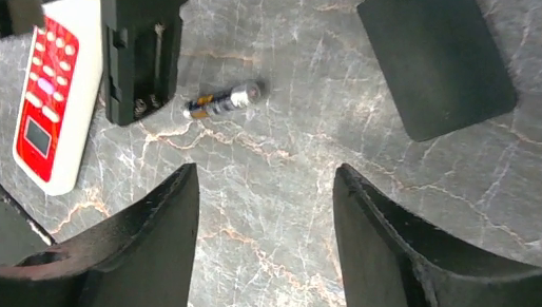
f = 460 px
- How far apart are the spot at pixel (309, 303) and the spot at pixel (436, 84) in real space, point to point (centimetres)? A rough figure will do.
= 11
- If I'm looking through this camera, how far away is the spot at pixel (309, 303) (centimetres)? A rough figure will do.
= 21
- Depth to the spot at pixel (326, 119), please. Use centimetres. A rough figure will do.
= 19
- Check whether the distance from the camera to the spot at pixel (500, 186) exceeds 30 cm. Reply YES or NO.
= NO
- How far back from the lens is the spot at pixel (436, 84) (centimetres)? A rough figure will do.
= 16
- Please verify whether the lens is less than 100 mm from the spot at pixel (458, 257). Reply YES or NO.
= YES
